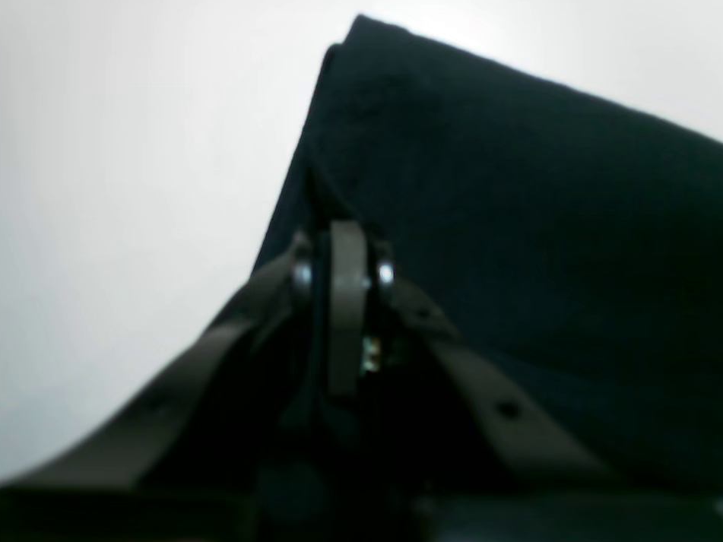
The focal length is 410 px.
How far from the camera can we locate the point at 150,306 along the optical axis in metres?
0.14

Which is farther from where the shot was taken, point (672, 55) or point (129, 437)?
point (672, 55)

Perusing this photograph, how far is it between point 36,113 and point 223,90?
0.237 ft

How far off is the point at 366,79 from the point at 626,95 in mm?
100

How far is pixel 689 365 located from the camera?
0.16 m

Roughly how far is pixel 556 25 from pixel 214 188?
145mm

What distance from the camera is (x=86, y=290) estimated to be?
14.0 centimetres

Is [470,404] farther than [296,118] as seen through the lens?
No

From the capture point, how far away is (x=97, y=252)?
0.464ft

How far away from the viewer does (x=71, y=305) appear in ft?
0.46

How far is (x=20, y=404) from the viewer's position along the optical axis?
0.14 metres

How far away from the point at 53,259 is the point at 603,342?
0.20m

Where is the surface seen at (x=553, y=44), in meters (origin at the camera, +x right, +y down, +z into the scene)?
(0.073, -0.087, 0.165)

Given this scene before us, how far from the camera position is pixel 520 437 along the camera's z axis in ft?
0.20

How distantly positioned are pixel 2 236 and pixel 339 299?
13.4 cm

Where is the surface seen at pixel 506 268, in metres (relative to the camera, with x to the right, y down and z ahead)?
(0.053, -0.001, 0.158)

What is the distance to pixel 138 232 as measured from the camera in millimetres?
143

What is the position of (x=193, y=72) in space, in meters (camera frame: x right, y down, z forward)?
(-0.063, -0.074, 0.151)

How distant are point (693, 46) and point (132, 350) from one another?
0.776 ft

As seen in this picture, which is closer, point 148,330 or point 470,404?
point 470,404

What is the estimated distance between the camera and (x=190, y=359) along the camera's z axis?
0.231 feet
